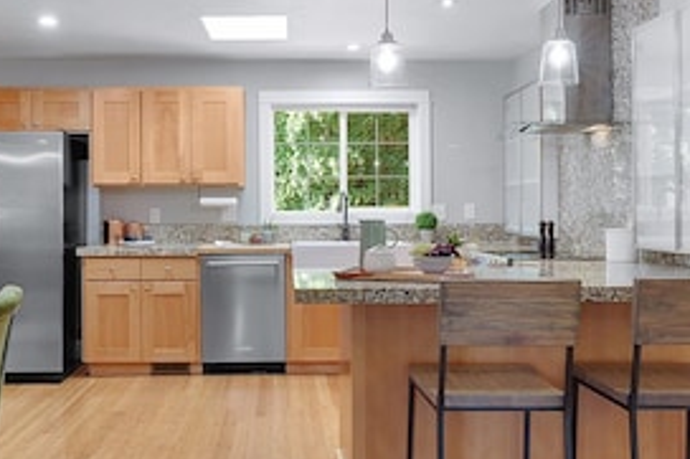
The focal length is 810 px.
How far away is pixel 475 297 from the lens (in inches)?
96.1

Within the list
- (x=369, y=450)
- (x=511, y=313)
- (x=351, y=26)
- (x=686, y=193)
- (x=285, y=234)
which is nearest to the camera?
(x=511, y=313)

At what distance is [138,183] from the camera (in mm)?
5988

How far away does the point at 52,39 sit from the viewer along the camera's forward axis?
17.7 ft

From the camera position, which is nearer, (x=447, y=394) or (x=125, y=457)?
(x=447, y=394)

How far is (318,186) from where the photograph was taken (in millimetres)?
6472

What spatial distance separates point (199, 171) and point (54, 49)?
137 centimetres

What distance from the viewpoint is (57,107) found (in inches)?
232

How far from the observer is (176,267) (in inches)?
223

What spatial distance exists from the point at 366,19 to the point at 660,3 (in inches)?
67.1

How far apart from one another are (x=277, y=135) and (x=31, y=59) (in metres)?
2.00

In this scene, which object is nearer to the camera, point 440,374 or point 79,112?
point 440,374

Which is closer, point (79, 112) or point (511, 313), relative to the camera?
point (511, 313)

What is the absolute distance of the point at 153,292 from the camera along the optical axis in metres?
5.66

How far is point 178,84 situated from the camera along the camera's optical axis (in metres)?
6.20

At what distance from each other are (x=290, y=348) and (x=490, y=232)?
1929mm

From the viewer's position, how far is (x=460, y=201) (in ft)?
21.4

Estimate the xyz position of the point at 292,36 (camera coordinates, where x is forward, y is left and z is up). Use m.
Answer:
(5.43, 0.36, 1.31)

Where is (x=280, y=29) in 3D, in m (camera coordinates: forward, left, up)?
(5.19, 0.43, 1.31)

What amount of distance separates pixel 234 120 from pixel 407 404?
11.6 ft

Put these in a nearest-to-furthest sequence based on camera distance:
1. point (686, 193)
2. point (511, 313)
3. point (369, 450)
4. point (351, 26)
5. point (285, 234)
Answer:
point (511, 313), point (369, 450), point (686, 193), point (351, 26), point (285, 234)

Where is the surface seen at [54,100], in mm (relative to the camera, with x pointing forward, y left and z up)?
(5887, 2191, 974)

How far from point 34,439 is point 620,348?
2845 mm
